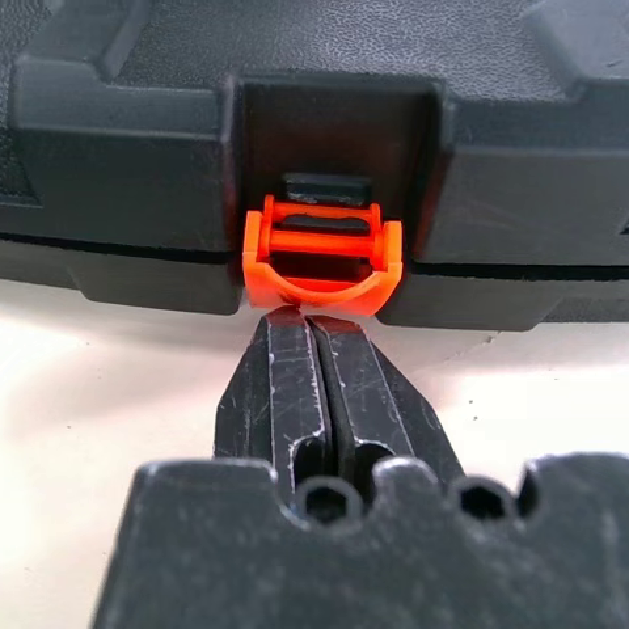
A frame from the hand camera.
Sanity check: how long is the orange latch really? Tell me briefly.
Answer: Best guess, 0.026 m.
Judging by the image, how wide do you think the orange latch is? Tell me briefly.
Answer: About 0.018 m.
The orange latch — depth? Tell me briefly.
Answer: 0.089 m.
